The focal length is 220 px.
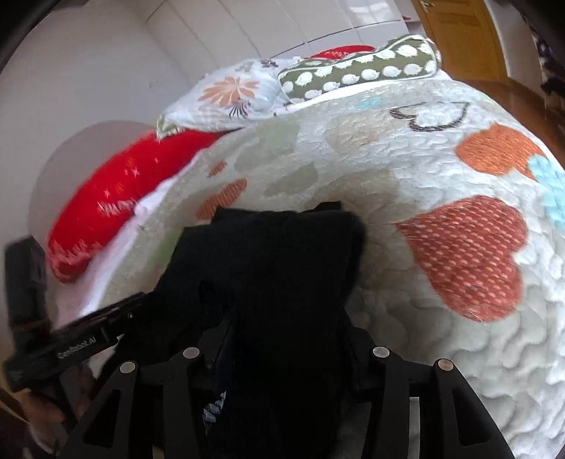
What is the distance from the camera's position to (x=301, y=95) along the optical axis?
0.49 meters

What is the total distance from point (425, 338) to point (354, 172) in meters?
0.16

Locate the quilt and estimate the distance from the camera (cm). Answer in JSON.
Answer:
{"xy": [444, 184], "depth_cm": 13.5}

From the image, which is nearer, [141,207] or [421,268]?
[421,268]

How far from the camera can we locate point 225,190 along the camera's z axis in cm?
33.4

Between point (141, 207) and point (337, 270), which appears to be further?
point (141, 207)

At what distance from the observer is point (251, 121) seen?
55.2 cm

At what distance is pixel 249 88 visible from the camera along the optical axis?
1.893 ft

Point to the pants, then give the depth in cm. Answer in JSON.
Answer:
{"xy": [281, 271], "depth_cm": 12.6}

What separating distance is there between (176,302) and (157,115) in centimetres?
210.9

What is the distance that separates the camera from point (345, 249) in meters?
0.12

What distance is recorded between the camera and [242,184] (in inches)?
12.48

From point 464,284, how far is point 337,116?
31.5 cm

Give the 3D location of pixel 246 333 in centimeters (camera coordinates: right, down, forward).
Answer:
(-2.0, 5.6, 11.1)

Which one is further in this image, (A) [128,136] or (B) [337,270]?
(A) [128,136]

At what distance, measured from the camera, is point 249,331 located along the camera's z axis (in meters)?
0.11

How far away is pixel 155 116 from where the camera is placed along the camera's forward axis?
5.272 ft

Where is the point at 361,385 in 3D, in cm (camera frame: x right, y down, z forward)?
(2.7, 5.2, 5.9)

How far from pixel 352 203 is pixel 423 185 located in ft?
0.20
